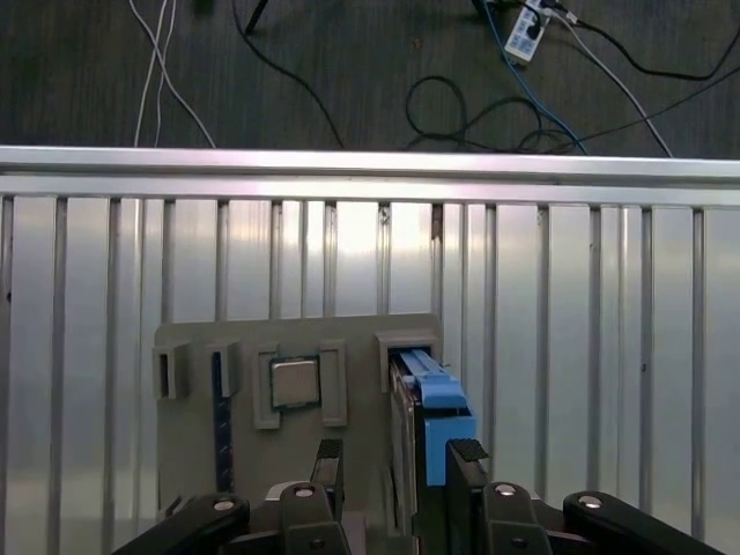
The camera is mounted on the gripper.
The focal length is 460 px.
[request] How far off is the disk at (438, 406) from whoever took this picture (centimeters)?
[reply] Maybe 18.2 cm.
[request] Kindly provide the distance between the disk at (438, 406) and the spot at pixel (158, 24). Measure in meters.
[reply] approx 1.357 m
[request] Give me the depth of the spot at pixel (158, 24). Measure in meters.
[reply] About 1.181 m from the camera.
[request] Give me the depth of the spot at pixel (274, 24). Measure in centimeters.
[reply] That's 118.0 cm.
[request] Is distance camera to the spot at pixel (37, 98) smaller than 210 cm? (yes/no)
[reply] yes
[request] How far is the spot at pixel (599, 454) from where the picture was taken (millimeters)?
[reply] Roughly 341 mm from the viewpoint.
